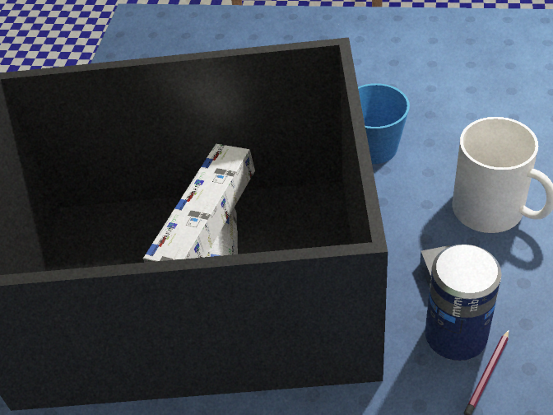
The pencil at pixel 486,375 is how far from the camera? 83.4 cm
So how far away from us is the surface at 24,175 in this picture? 93.4 cm
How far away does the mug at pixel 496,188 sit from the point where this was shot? 90.7 cm
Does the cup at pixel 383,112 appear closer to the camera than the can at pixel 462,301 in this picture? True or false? False
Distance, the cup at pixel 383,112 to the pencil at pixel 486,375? 38.6 cm
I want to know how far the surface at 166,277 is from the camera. 69.4 cm
